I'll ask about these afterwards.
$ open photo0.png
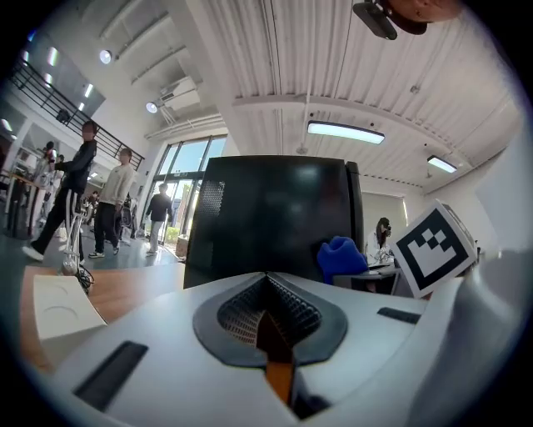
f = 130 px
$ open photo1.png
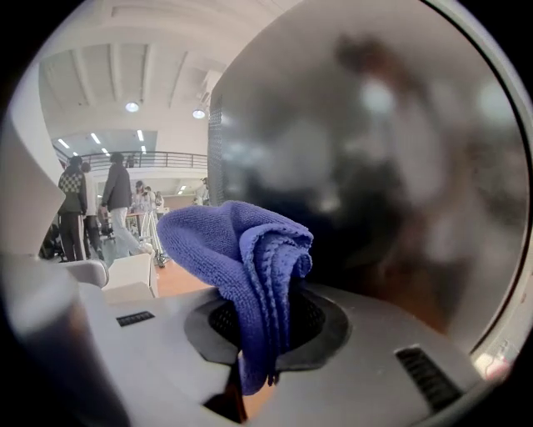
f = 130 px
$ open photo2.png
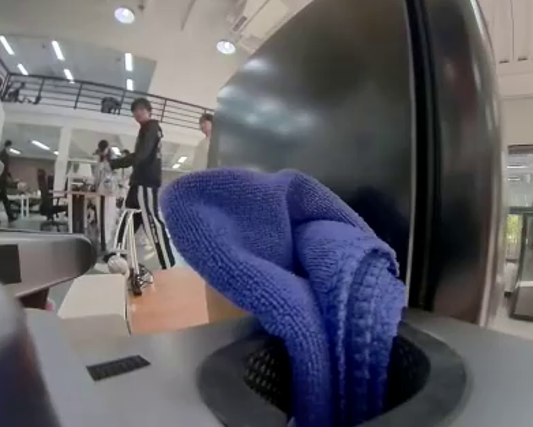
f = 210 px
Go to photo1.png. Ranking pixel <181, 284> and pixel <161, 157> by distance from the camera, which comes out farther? pixel <161, 157>
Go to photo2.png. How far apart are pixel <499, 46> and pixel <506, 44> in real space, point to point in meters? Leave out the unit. 0.09
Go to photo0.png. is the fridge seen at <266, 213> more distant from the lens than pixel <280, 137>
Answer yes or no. no
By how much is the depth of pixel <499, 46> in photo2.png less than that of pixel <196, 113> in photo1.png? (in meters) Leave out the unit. 3.08
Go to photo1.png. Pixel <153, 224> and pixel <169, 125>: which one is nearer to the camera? pixel <153, 224>
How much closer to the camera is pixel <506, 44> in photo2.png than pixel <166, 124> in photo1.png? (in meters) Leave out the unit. 3.12
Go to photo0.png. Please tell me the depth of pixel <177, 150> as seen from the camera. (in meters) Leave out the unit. 4.56
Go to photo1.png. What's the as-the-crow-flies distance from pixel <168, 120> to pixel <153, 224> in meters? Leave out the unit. 6.76
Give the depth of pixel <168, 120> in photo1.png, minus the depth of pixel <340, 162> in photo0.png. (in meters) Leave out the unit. 3.61
